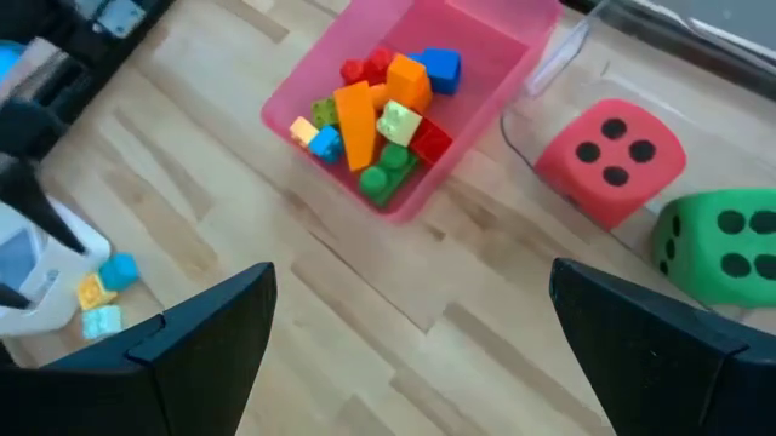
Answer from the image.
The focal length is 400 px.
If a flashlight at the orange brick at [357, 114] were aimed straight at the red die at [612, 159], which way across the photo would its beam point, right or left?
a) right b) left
a

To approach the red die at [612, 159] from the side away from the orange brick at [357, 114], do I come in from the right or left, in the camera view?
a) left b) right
b

